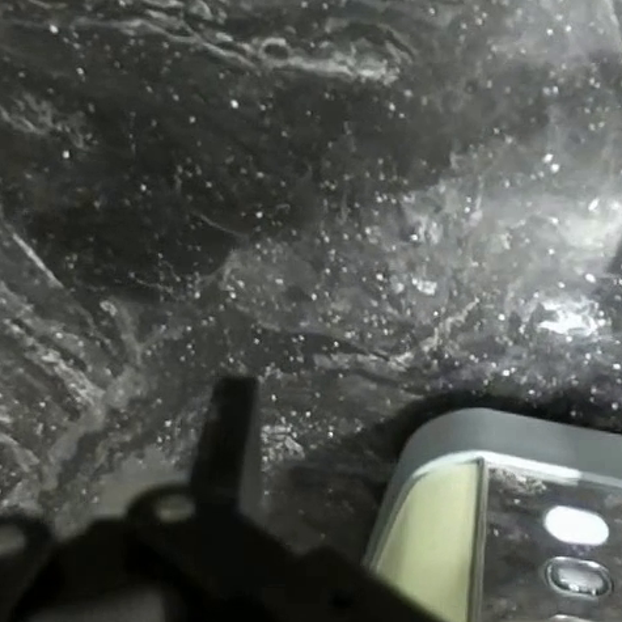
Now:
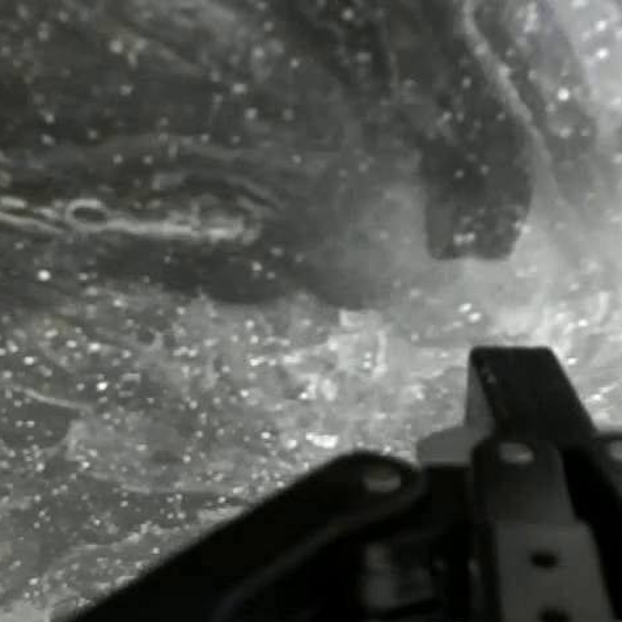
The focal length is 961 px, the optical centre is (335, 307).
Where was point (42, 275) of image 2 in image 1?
[233, 104]
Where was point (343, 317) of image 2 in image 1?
[452, 160]
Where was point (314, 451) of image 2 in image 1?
[417, 297]
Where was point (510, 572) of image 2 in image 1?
on the gripper
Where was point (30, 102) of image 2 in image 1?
out of view
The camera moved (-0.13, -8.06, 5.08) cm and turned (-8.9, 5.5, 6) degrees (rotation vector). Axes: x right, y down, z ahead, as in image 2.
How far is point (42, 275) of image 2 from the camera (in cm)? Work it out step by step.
In image 1: (233, 104)
Lens distortion: small
With the camera's turn undone = (233, 104) rotated by (8.9, -5.5, -6) degrees = (101, -45)
Disparity in y = -45 - 275 = -320 px
Pixels from centre = -45 - 307 = -352 px
Depth = (focal length * move down - pixels from centre * move ahead) / disparity = (961 * (-8.06) - (-352) * 5.08) / (-320) = (-7745.66 - (-1788.16)) / (-320) = -5957.5 / (-320) = 18.6 cm
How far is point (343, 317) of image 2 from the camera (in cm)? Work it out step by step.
In image 1: (452, 160)
Lens distortion: small
With the camera's turn undone = (452, 160) rotated by (8.9, -5.5, -6) degrees = (337, -3)
Disparity in y = -3 - 317 = -320 px
Pixels from centre = -3 - 307 = -310 px
Depth = (focal length * move down - pixels from centre * move ahead) / disparity = (961 * (-8.06) - (-310) * 5.08) / (-320) = (-7745.66 - (-1574.8)) / (-320) = -6170.86 / (-320) = 19.3 cm
